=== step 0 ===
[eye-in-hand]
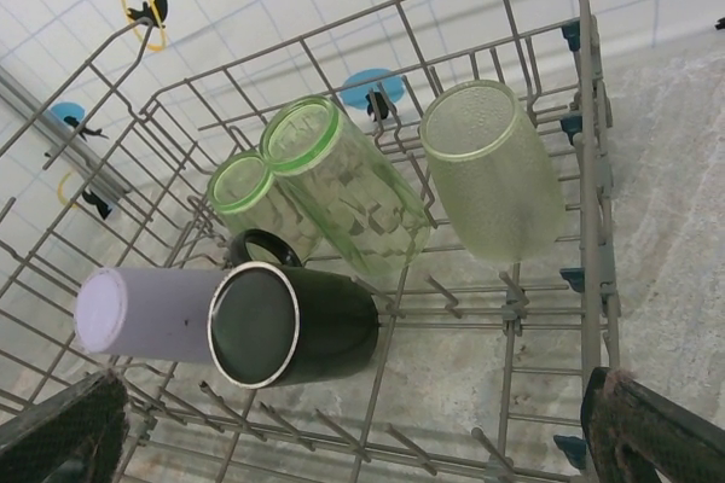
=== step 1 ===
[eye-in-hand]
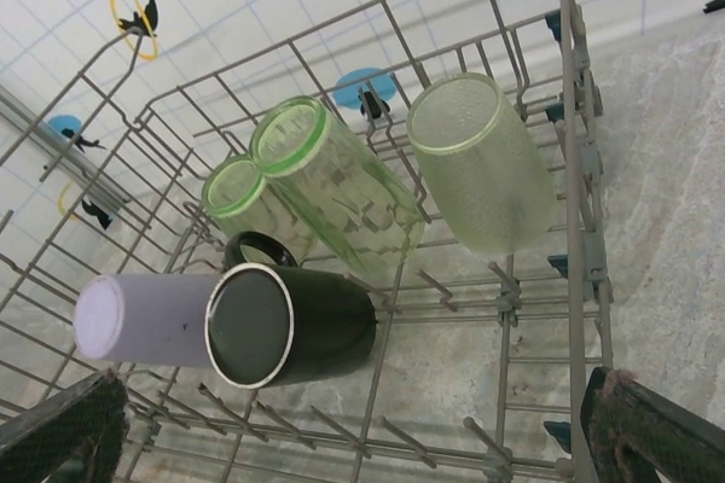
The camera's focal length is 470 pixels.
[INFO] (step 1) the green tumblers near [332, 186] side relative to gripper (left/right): left
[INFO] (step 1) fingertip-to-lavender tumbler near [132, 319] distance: 28.0cm
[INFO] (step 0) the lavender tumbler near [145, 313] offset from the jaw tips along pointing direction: 19.9cm
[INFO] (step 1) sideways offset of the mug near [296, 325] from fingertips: left by 3.2cm
